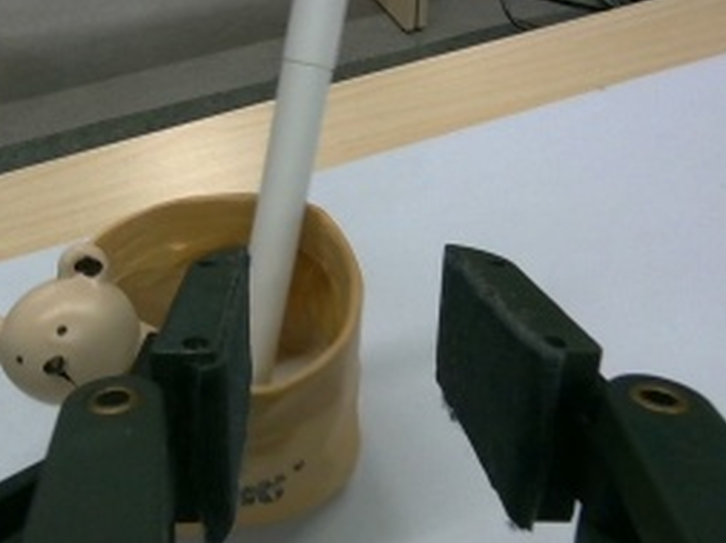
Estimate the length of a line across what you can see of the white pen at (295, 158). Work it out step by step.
Physical span ≈ 1.3 cm
Endpoints: (267, 153), (315, 163)
Span in the image = √((315 - 267)² + (163 - 153)²) = 49 px
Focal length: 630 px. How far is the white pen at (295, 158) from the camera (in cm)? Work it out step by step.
Distance from the camera = focal length × physical span / span in the image = 630 × 1.3 / 49 = 16.7 cm
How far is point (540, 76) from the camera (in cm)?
37.2
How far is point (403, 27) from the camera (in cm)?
169.0
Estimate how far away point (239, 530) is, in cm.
18.9
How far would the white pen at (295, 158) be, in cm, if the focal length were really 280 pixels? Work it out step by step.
Distance from the camera = focal length × physical span / span in the image = 280 × 1.3 / 49 = 7.4 cm
